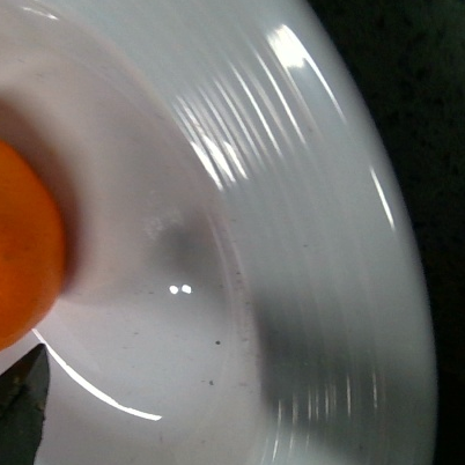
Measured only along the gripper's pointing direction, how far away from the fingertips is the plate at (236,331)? ~1.4 centimetres
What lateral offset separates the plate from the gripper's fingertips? right by 0.8 centimetres
